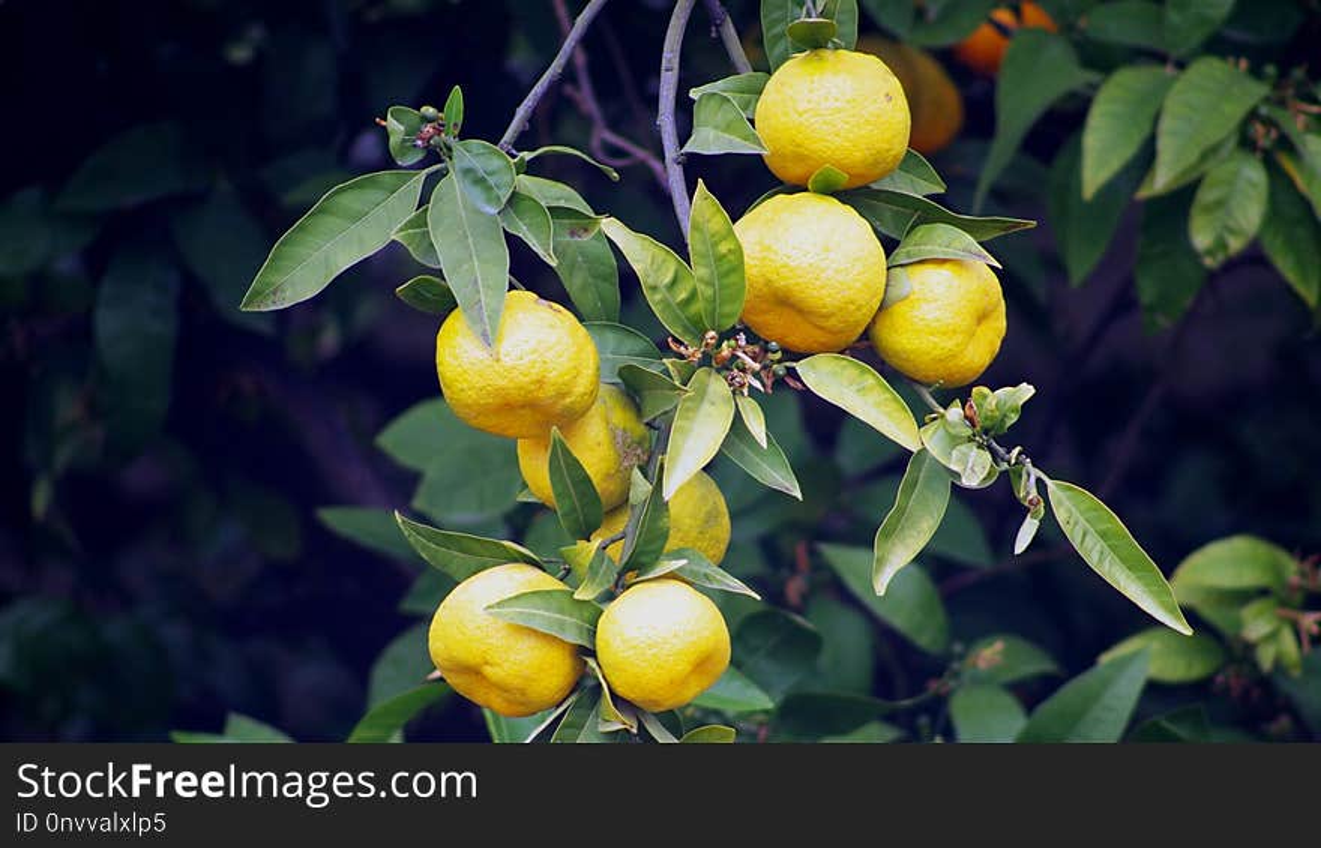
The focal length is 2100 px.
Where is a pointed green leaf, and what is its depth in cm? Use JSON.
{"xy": [334, 237], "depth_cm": 78.8}
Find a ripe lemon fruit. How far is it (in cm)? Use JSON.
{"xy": [518, 368], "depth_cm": 76.1}
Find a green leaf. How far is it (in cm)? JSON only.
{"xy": [922, 212], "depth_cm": 81.6}
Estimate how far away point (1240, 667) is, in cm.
120.3
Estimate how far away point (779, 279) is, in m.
0.781
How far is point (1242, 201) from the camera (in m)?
1.062
